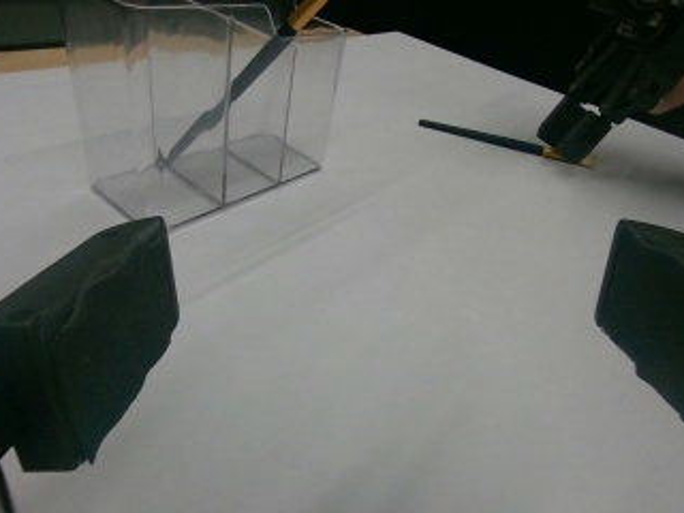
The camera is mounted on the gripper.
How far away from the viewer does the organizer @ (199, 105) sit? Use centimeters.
20.5 cm.

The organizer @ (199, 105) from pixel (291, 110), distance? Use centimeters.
6.2 cm.

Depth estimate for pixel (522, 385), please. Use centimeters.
19.1 cm.

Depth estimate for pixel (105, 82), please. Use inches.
7.6 in.

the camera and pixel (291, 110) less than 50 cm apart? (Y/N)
Y.

